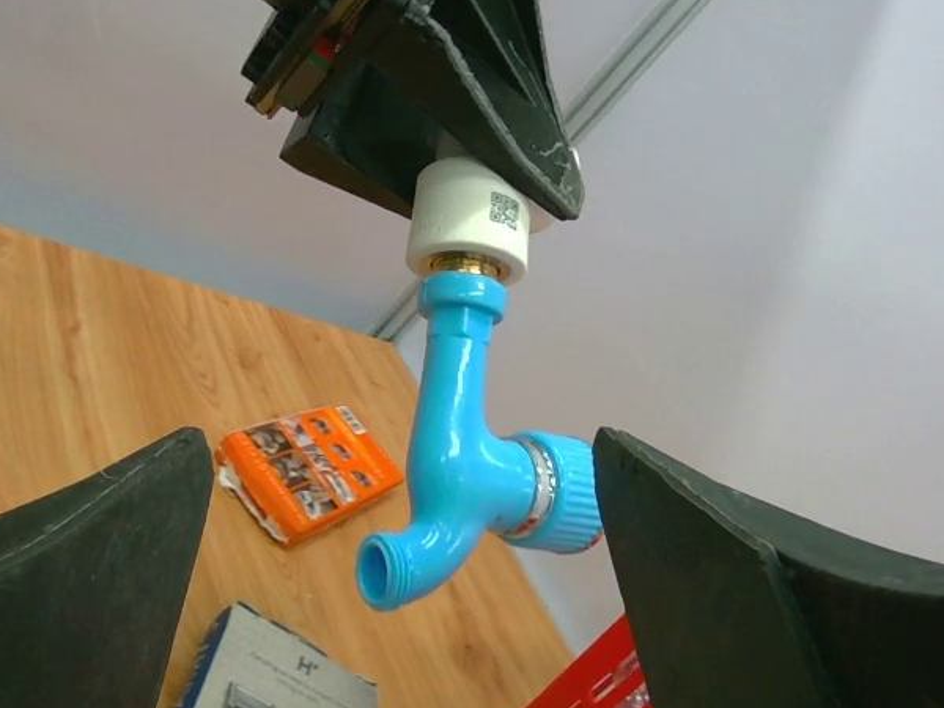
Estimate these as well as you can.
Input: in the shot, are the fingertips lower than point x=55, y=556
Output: No.
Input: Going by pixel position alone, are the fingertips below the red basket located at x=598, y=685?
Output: No.
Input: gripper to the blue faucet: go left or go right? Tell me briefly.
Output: Right, I think.
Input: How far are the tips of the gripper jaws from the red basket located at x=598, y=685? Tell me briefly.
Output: My estimate: 2.6 in.
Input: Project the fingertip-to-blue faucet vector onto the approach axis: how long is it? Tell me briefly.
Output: The blue faucet is 0.3 in ahead.
